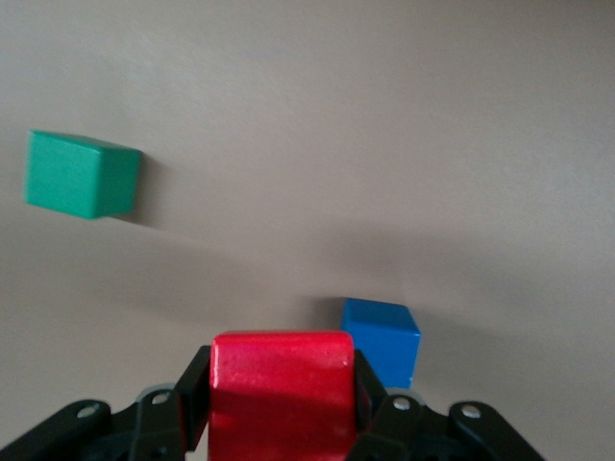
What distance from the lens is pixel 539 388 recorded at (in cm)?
30.1

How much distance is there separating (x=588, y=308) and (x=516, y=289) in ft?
0.191

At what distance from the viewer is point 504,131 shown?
0.267 metres

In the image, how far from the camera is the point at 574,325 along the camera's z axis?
0.290m

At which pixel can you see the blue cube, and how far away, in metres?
(381,340), 0.250 metres

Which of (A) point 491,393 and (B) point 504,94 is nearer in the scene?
(B) point 504,94

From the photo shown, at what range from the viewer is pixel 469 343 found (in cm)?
29.8

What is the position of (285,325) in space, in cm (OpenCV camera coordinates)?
(-2.0, 7.6, 30.4)

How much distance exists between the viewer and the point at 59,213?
300 mm

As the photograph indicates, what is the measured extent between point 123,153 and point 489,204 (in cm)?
27.0

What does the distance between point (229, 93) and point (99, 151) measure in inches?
3.86

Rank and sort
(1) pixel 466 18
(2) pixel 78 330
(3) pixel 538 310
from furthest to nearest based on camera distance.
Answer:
(2) pixel 78 330, (3) pixel 538 310, (1) pixel 466 18

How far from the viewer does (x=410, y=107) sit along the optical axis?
0.268 meters

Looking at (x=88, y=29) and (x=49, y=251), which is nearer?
(x=88, y=29)

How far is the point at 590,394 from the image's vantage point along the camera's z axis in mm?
299

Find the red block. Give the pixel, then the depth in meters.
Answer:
(282, 392), 0.126 meters

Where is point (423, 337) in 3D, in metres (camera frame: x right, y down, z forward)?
(0.091, 0.085, 0.299)

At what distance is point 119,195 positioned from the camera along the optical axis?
272mm

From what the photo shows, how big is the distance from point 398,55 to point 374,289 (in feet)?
0.572
